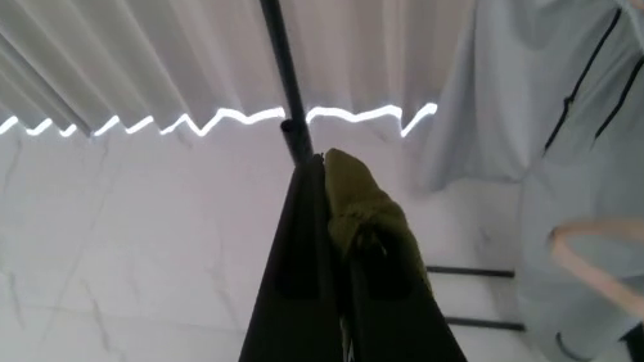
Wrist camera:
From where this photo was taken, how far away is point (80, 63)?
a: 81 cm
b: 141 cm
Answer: b
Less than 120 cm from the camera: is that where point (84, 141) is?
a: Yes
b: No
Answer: b
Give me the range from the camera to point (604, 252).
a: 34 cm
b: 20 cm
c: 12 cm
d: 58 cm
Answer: d
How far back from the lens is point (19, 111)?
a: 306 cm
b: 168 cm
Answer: b
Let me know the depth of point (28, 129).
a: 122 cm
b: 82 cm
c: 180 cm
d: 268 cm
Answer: c
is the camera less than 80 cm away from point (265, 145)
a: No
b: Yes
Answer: a
